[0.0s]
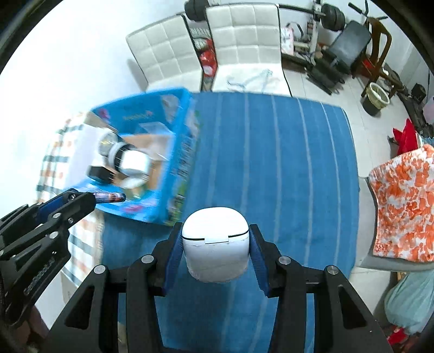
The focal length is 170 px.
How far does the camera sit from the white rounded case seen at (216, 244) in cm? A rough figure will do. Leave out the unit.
10
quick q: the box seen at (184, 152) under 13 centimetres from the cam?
Nope.
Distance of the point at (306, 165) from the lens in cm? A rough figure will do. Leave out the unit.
30
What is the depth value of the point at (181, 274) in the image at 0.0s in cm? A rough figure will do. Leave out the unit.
30
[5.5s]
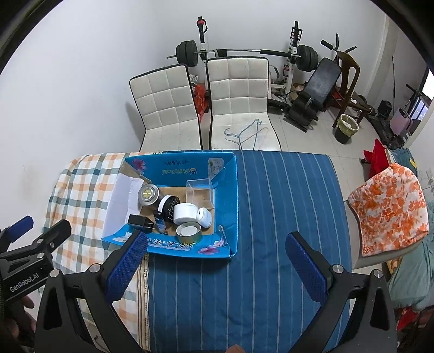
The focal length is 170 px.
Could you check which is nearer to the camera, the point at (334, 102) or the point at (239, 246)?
point at (239, 246)
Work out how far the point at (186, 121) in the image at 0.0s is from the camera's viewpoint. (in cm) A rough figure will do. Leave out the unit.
28
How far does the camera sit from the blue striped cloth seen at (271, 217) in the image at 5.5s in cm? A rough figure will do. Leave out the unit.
44
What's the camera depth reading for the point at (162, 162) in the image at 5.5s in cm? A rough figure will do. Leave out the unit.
45
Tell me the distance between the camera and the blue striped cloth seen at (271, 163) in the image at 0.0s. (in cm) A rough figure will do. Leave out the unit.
32
